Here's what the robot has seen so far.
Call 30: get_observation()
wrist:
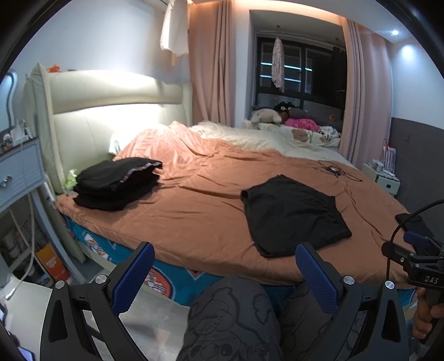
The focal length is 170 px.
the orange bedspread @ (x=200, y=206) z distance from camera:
52.7 cm.
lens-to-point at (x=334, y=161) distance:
111.2 cm.
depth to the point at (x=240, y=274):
32.7 cm.
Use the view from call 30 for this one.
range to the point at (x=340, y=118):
210.9 cm.
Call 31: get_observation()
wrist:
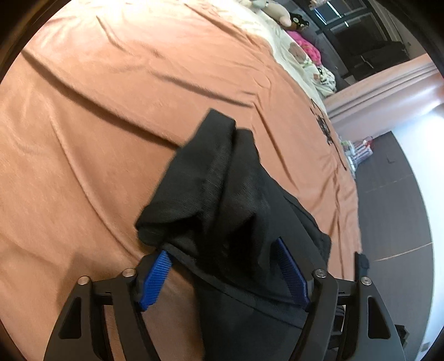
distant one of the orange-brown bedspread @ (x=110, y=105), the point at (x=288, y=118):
The point at (x=288, y=118).
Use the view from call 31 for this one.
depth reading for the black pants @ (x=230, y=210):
8.4 cm.
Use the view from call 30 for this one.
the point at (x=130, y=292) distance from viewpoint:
7.1 cm.
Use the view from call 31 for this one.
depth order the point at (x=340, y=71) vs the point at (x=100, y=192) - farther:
The point at (x=340, y=71).
